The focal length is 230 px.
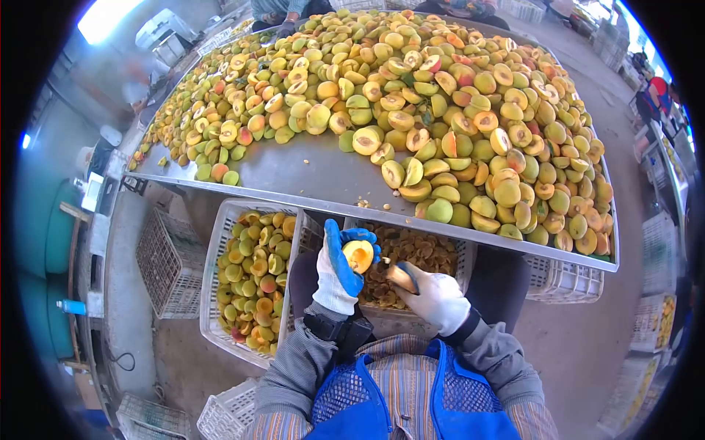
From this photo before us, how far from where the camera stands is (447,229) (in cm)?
38.4

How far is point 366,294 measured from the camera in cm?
66.0

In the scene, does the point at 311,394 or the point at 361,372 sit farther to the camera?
the point at 311,394

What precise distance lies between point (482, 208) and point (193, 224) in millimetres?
1469

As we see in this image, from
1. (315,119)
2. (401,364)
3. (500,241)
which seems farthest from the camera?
(315,119)

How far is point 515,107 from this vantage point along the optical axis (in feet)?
1.237

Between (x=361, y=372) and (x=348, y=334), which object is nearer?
(x=361, y=372)

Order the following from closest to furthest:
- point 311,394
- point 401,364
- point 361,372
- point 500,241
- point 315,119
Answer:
1. point 361,372
2. point 311,394
3. point 401,364
4. point 500,241
5. point 315,119

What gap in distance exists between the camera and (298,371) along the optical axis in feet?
0.909

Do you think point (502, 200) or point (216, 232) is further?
point (216, 232)

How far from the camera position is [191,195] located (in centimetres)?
113.5

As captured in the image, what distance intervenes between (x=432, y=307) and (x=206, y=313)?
0.752 meters

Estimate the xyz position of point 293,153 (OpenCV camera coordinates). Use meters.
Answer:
(-0.178, -0.200, 0.573)

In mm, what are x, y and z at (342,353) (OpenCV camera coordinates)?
(-26, 200, 319)

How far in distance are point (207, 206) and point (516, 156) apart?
4.609 ft

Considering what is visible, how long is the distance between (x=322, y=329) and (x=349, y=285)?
80mm

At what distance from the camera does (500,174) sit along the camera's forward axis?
373 mm

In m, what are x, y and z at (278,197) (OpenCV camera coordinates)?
(-0.187, -0.069, 0.497)

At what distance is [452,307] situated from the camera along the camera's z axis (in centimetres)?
30.0

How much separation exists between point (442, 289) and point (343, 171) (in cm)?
34.4

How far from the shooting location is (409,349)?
1.204ft

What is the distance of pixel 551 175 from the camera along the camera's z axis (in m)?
0.375

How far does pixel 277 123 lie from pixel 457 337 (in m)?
0.660
